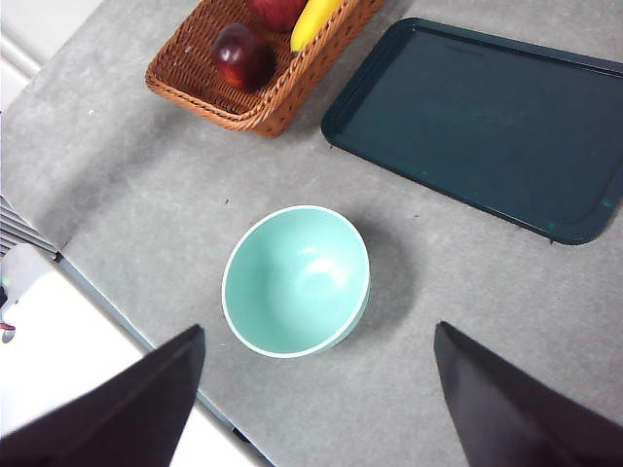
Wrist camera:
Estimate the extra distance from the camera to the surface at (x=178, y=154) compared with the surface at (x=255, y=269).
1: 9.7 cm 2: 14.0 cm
2: 14.0 cm

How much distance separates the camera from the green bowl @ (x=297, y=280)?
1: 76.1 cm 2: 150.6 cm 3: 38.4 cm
3: 38.4 cm

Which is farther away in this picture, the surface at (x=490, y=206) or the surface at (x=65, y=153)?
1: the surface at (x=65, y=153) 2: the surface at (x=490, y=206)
1: the surface at (x=65, y=153)

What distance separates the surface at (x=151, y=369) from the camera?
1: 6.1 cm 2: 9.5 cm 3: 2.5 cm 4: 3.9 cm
2: 9.5 cm

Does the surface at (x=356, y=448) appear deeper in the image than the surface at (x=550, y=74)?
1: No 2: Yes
1: No

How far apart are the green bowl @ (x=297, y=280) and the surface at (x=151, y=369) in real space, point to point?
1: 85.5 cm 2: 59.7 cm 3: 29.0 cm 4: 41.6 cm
3: 29.0 cm

